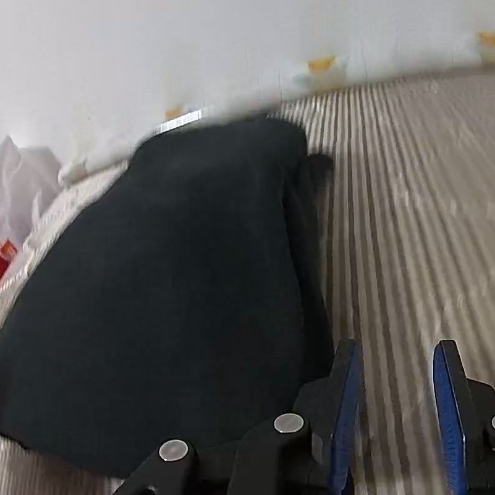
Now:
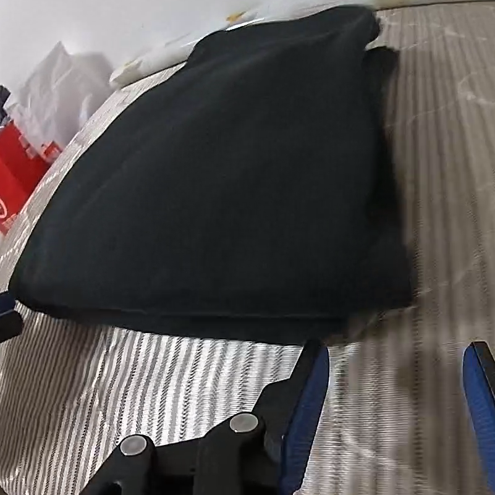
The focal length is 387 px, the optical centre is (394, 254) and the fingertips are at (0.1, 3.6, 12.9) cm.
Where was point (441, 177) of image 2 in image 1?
[381, 298]
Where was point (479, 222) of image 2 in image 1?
[423, 348]
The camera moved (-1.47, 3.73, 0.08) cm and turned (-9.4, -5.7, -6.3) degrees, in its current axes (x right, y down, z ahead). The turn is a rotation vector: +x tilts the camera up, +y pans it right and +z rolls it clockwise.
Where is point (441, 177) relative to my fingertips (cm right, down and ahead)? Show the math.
Match in image 1: (381, 298)
Lens distortion: small
Corrected for the turn = (381, 298) rotated by (9.4, 5.7, 6.3) degrees = (418, 235)
Shift in y = 235 - 177 = 58 px
Pixels from centre = 235 - 254 = -19 px
Depth = (focal length * move down - pixels from centre * move ahead) / shift = (387 * 3.73 - (-19) * 0.08) / 58 = (1443.51 - (-1.52)) / 58 = 1445.03 / 58 = 24.9 cm
Right of the camera: about 3.1 cm
Down from the camera: about -5.1 cm
Offset = (right, down, depth) - fingertips = (3.1, -5.1, 24.9) - (0.1, 3.6, 12.9) = (3.0, -8.7, 12.0) cm
Would closing now pinch that exact spot? no
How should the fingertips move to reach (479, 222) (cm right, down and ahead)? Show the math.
Match in image 1: (423, 348)
Lens distortion: small
Corrected for the turn = (423, 348) rotated by (9.4, 5.7, 6.3) degrees = (454, 288)
Shift in y = 288 - 222 = 66 px
Pixels from centre = 288 - 254 = 34 px
Depth = (focal length * move down - pixels from centre * move ahead) / shift = (387 * 3.73 - 34 * 0.08) / 66 = (1443.51 - 2.72) / 66 = 1440.79 / 66 = 21.8 cm
Right of the camera = (x - centre x) * depth / focal length = (479 - 394) * 21.8 / 387 = 4.8 cm
Down from the camera = (y - centre y) * depth / focal length = (222 - 254) * 21.8 / 387 = -1.8 cm
Offset = (right, down, depth) - fingertips = (4.8, -1.8, 21.8) - (0.1, 3.6, 12.9) = (4.7, -5.4, 8.9) cm
Would closing now pinch that exact spot? no
